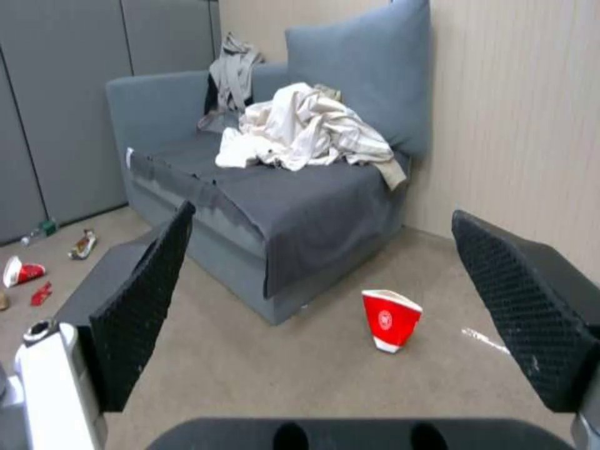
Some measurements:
From the viewpoint of this shot, is point (290, 92) under 3 m away? Write 1 for yes and 0 for no.
=> 1
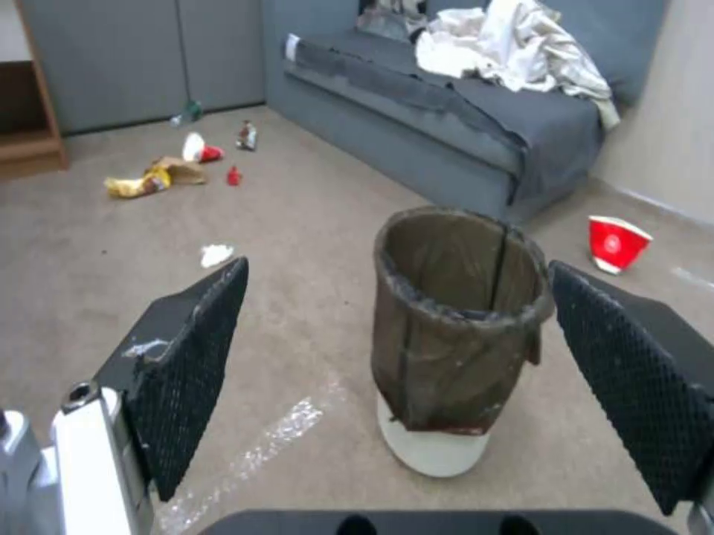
From the viewpoint of this shot, is point (296, 221) under 1.6 m away? Write 1 for yes and 0 for no.
=> 1
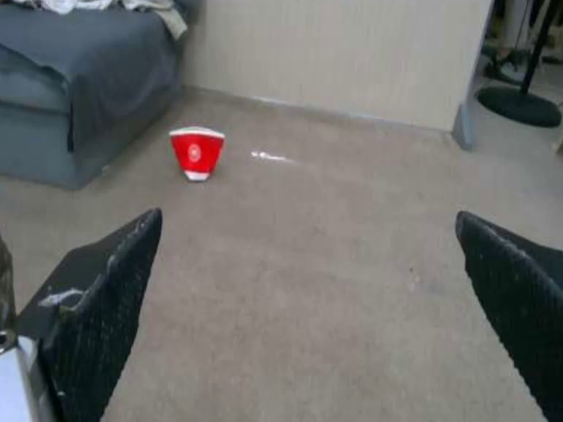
From the viewpoint of this shot, is point (493, 144) under 0.6 m away? Write 1 for yes and 0 for no.
=> 0
